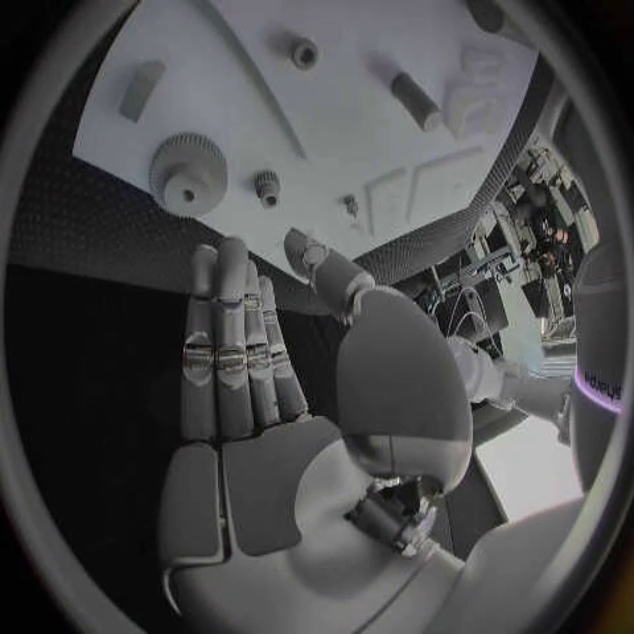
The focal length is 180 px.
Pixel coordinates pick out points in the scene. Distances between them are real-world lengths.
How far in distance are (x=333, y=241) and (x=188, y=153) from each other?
22.0cm

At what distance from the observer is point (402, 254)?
1.351 ft

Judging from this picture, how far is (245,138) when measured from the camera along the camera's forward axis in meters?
0.099

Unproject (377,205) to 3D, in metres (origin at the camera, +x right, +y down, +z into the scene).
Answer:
(0.083, -0.114, 0.202)

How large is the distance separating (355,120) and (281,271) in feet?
0.748

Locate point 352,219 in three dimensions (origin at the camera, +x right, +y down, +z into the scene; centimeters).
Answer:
(5.5, -10.7, 23.0)

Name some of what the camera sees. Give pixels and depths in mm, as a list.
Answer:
- large grey gear (189,173): 85 mm
- small gear (270,185): 130 mm

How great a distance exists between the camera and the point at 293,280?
359 millimetres

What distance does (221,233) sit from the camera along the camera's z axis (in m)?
0.174

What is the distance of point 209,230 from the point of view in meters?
0.169

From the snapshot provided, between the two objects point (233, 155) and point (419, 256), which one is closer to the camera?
point (233, 155)

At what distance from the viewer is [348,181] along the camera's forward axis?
16.7 centimetres

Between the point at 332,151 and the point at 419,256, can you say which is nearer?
the point at 332,151

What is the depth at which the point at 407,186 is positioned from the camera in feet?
0.595

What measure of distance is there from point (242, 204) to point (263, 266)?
0.122m

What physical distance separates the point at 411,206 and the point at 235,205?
238mm

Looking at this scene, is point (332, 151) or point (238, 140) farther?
point (332, 151)

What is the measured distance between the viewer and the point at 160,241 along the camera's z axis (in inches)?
5.72
